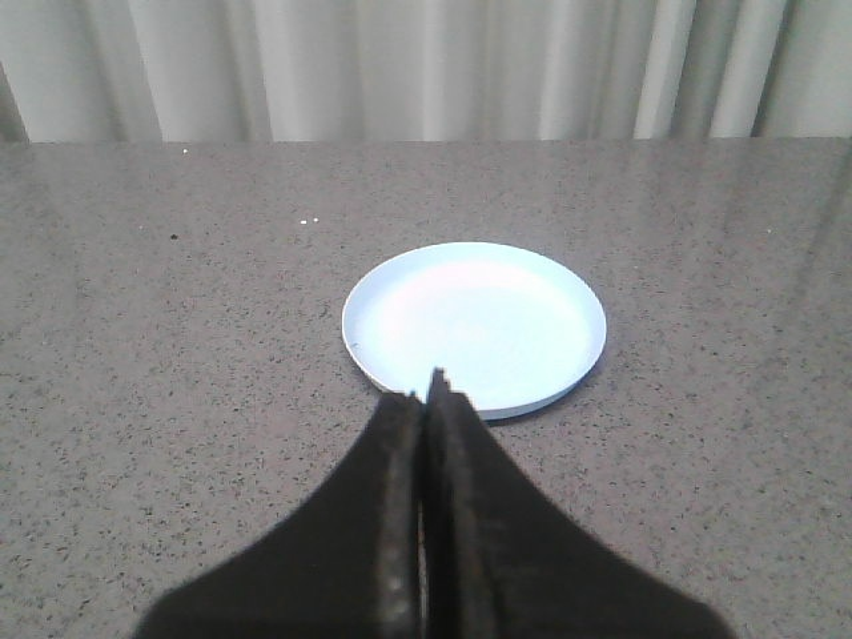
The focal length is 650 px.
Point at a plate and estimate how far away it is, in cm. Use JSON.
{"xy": [498, 316], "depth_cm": 48.6}
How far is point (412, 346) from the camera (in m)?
0.460
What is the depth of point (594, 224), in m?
0.590
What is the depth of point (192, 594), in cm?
6.0
